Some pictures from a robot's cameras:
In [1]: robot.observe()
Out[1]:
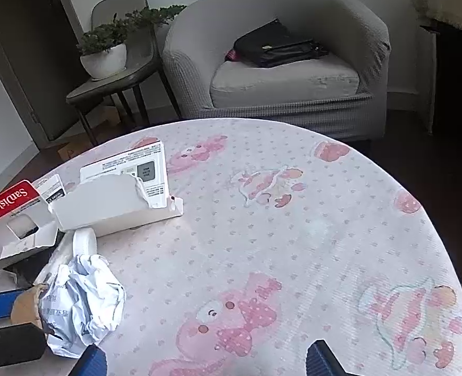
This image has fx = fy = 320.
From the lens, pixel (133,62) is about 145.6 cm away.
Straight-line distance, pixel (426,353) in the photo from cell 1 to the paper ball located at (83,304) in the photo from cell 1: 17.8 cm.
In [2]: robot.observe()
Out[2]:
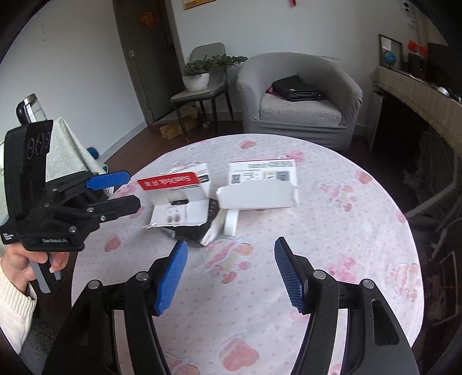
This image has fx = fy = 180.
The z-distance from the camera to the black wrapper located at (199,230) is 17.8 cm.
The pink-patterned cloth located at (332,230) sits 17.3 cm from the camera.
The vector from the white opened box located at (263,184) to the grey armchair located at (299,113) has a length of 86.9 cm.
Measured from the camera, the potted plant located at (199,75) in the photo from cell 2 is 110.5 cm away.
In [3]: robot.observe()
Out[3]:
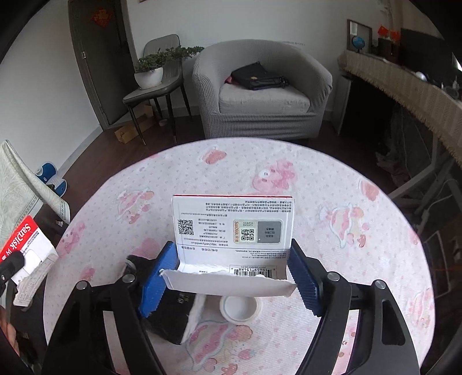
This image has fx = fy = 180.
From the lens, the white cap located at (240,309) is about 11.6 cm away.
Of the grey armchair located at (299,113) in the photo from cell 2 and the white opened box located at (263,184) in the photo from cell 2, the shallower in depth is the white opened box.
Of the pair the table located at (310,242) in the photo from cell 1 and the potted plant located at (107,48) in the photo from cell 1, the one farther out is the potted plant.
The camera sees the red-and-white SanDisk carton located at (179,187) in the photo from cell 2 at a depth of 18.6 cm.
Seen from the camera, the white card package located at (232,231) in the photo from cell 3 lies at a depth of 10.5 cm.
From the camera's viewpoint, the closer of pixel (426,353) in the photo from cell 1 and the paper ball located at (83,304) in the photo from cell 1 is pixel (426,353) in the photo from cell 1.
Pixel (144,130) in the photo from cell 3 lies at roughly 143.1 cm from the camera.
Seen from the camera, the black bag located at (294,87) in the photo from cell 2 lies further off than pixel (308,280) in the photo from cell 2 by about 88.9 cm.
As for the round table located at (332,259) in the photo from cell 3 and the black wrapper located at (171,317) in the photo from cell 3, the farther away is the round table.
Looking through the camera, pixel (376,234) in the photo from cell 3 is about 13.8 cm away.
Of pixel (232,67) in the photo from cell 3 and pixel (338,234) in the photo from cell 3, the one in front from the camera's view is pixel (338,234) in the photo from cell 3.
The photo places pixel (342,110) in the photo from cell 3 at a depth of 102.9 cm.
